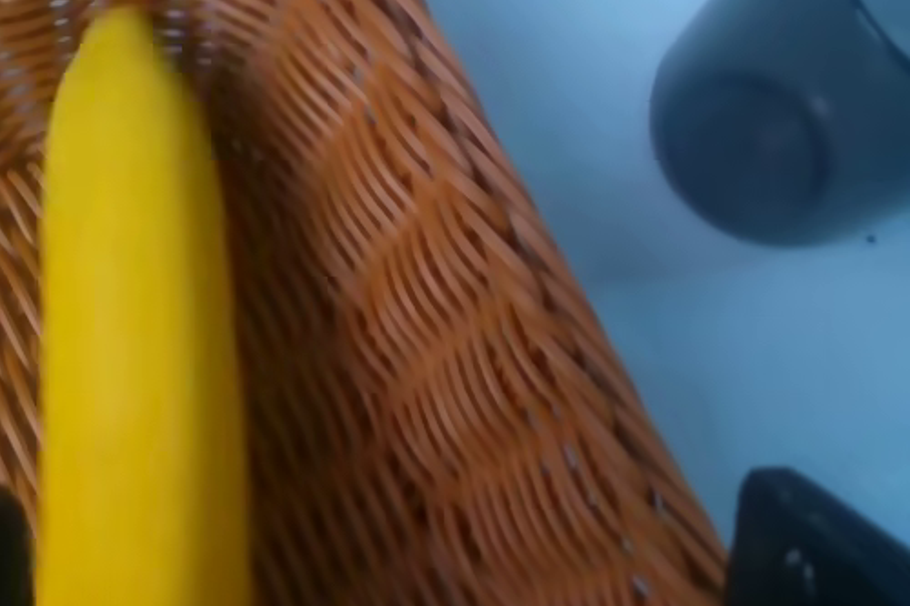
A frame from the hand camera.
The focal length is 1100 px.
Prompt: The distance from the gripper fingertips to the basket at (475,515) is what? Round it.
Response: around 10 cm

